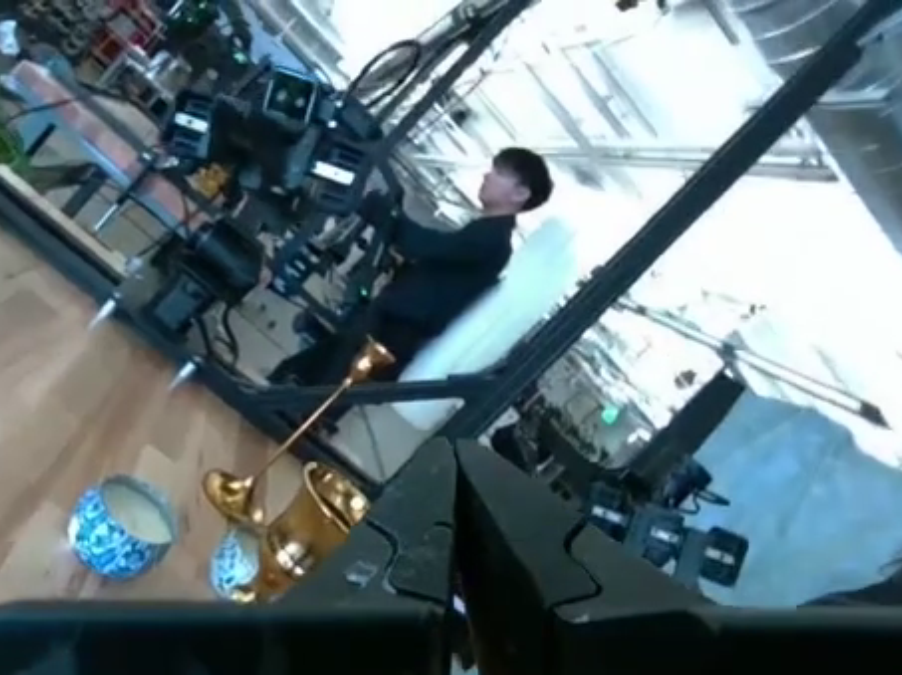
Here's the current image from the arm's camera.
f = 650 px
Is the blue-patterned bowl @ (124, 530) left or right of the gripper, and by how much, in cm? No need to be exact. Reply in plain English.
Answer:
16 centimeters to the left to line up with the blue-patterned bowl @ (124, 530).
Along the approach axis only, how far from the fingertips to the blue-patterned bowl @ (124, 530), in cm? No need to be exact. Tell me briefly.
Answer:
22 centimeters more.
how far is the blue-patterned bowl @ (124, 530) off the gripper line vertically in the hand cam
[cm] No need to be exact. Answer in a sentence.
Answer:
Offset is 16 centimeters down.
